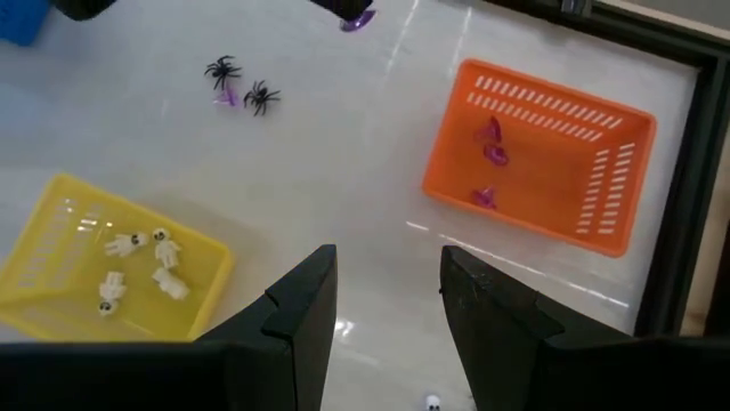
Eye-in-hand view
<question>Sideways and up-down adjustment to point the claw at the black spider at (259,95)?</question>
<answer>Jog 105 mm left and 29 mm up.</answer>
<question>Is the TCP nearer the yellow basket at (59,264) or the orange basket at (538,163)?</question>
<answer>Nearer: the orange basket</answer>
<question>how much left or right till im lined up with the small white trinket at (165,249)</question>
<answer>Something like 176 mm left.</answer>
<question>How far does the hand need to go straight ahead to be even with the small white trinket at (165,249)?</question>
<answer>Still 180 mm.</answer>
<question>Tell me whether the jaws would still fall short of the black spider at (259,95) once pushed 130 mm along their axis.</question>
<answer>yes</answer>
